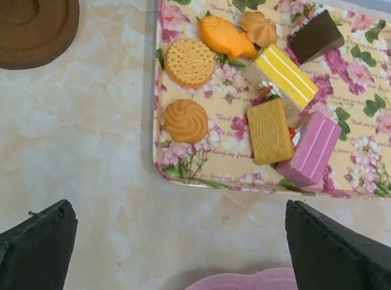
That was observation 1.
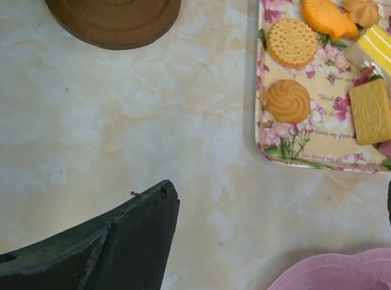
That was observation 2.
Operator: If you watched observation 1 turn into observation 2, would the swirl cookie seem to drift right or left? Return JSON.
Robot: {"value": "right"}
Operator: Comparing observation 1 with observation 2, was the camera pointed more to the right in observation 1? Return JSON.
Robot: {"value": "yes"}
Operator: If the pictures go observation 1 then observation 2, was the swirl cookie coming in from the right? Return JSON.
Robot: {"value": "no"}
